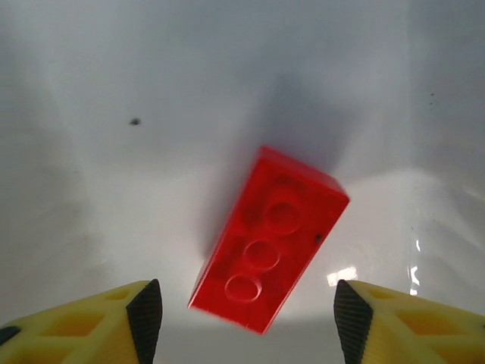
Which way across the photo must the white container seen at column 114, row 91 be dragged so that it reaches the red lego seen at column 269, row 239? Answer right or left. Right
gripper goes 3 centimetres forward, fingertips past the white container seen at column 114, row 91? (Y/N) N
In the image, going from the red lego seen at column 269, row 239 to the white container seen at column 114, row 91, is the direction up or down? Up
